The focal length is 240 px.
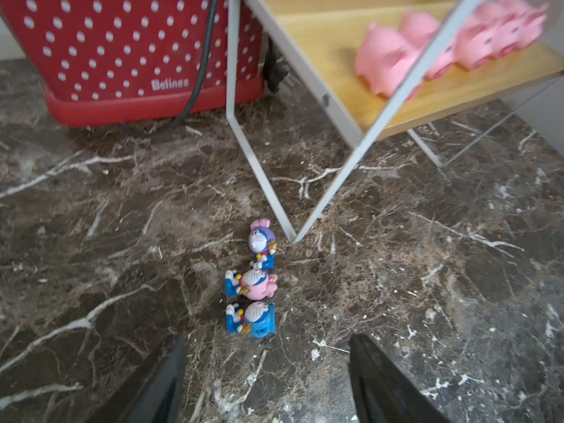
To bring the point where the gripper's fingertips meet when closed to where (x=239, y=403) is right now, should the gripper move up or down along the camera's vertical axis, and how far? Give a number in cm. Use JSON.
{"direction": "down", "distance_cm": 10.6}

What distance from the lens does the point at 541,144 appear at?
49.1 centimetres

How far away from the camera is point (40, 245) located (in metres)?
0.22

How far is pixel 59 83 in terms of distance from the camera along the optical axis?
0.758ft

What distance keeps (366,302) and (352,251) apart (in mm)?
56

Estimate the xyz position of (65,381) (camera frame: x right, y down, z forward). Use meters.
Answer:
(-0.178, 0.131, 0.181)

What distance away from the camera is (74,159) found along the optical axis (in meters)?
0.27

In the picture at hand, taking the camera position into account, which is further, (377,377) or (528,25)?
(528,25)

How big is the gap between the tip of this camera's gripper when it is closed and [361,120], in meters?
0.13

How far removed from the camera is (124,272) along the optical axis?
226 millimetres

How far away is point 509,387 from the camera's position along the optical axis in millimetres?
268

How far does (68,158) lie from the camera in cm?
26.3

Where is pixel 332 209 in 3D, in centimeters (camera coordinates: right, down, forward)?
(6.5, -0.3, 31.7)

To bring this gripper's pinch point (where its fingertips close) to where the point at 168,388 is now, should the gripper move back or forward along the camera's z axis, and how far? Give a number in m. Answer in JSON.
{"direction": "back", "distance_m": 0.018}

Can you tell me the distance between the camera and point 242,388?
8.22 inches

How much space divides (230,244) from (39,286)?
0.18m

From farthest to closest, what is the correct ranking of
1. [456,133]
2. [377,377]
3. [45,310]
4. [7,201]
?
[456,133]
[7,201]
[45,310]
[377,377]

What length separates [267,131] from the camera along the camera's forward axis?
1.153 ft

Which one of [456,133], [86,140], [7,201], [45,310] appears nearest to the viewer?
[45,310]

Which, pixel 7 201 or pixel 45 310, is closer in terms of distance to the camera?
pixel 45 310

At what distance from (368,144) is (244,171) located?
191 millimetres

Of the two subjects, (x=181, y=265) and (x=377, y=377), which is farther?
(x=181, y=265)

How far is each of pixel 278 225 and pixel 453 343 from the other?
22.7 centimetres

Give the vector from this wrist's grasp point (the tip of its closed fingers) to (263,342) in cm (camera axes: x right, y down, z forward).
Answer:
(-1.2, 6.8, 13.4)

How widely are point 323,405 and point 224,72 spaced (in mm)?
359

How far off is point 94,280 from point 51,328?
46 mm

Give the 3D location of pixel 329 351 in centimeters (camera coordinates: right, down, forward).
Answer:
(4.6, 13.0, 24.0)
